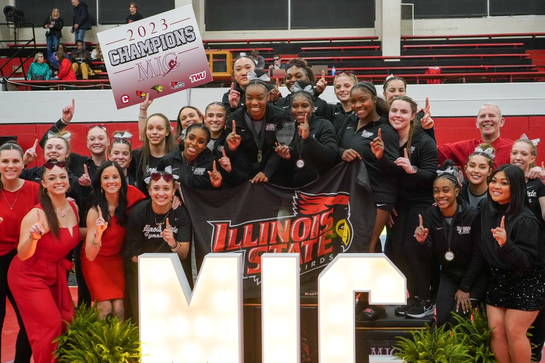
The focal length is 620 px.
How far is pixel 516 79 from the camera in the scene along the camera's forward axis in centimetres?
1605

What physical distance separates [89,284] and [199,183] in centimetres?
122

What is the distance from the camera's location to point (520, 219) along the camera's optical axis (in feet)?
14.6

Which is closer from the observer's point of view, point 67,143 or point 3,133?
point 67,143

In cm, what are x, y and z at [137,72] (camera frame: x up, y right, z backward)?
(122, -151, -704)

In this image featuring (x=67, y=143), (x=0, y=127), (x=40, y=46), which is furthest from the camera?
(x=40, y=46)

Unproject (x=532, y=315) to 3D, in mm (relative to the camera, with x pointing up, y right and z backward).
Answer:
(-979, 1893, -4475)

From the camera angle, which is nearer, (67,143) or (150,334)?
(150,334)

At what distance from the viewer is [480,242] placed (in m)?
4.57

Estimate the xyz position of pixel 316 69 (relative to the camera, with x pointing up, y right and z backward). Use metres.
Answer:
(2.70, 1.05, -15.01)

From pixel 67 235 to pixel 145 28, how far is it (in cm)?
311

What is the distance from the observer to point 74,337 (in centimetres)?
488

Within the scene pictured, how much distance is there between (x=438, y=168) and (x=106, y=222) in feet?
9.25

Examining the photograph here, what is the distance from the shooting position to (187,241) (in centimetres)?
506

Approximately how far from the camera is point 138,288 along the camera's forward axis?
5050mm

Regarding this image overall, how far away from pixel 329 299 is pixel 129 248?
1.66 metres

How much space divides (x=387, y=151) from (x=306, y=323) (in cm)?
157

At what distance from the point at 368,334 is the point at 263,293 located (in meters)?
0.94

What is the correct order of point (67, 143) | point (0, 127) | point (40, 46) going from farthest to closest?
point (40, 46) > point (0, 127) > point (67, 143)

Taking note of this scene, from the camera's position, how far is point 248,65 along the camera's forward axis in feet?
19.9

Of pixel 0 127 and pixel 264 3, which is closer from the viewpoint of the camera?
pixel 0 127

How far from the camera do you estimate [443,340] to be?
4.62 m

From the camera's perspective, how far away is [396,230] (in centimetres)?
531
